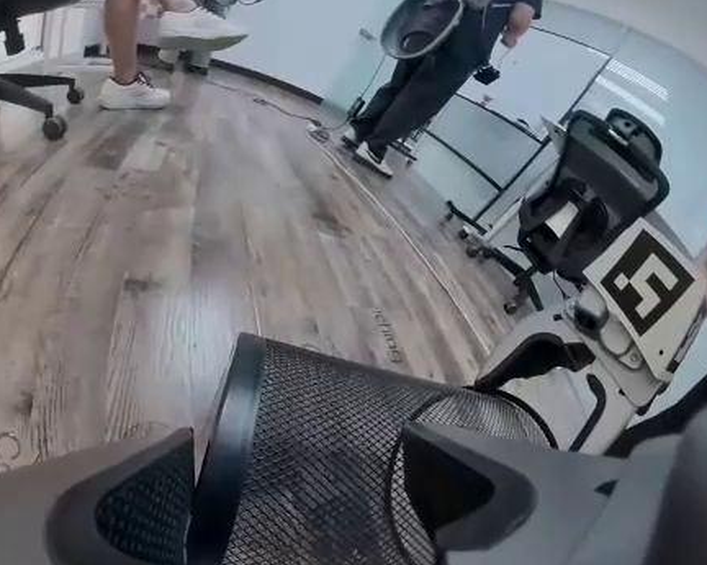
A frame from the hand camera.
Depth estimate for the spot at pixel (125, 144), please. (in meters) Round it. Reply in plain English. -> Measured from the camera, the spot at pixel (125, 144) is 0.44 m away.
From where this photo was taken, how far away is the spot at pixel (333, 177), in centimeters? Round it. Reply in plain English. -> The spot at pixel (333, 177) appears at a camera distance of 100 cm.
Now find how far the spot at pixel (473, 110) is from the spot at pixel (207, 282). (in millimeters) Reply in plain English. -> The straight-line distance between the spot at pixel (207, 282) and the spot at pixel (473, 110) is 2564 mm.
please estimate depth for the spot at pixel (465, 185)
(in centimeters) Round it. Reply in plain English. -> The estimated depth of the spot at pixel (465, 185) from the camera is 218 cm.
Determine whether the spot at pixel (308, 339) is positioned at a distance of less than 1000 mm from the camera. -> Yes.
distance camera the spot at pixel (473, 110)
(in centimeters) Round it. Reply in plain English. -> The spot at pixel (473, 110) lies at roughly 194 cm from the camera.
